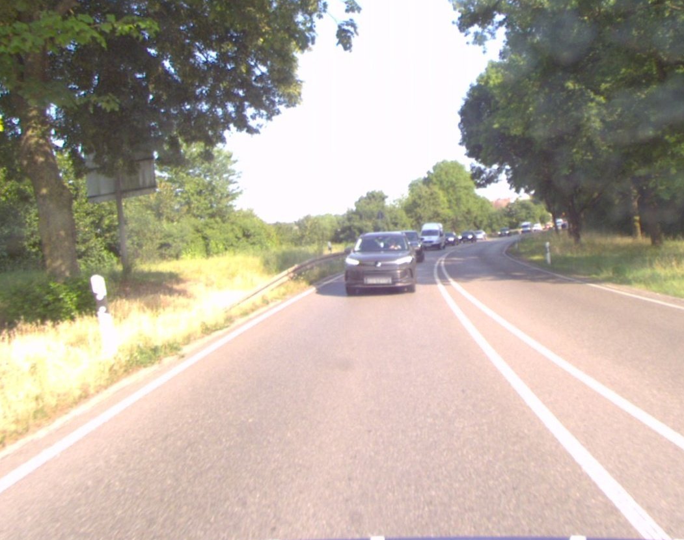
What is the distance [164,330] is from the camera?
9.44 m

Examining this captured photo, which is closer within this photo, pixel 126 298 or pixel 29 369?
pixel 29 369

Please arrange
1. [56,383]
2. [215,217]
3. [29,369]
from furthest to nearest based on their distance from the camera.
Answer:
[215,217], [29,369], [56,383]

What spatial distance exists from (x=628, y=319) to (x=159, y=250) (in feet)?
98.8

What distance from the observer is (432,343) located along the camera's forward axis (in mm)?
8942

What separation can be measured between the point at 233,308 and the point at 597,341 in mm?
7622

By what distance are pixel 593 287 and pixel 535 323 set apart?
21.7 ft

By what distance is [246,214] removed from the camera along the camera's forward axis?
138 feet

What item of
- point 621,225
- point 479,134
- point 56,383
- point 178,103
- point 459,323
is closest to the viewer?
point 56,383

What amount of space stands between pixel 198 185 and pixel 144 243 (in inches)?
305

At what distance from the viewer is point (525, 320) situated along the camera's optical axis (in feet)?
34.8

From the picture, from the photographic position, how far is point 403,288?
51.7 feet

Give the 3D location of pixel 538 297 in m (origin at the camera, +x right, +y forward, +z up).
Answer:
(4.80, 14.12, -0.64)

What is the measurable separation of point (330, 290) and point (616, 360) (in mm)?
11598

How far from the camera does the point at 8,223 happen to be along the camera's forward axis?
24.6m

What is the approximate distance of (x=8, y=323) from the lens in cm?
1004

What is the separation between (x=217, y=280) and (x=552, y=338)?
466 inches

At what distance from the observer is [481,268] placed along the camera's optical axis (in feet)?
81.0

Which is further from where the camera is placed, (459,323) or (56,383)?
(459,323)

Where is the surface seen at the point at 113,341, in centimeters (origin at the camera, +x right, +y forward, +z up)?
(-328, 887, -102)

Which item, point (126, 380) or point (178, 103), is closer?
point (126, 380)

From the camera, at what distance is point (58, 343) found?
334 inches

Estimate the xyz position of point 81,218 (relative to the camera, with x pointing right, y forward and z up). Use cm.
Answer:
(-1122, 2644, 228)
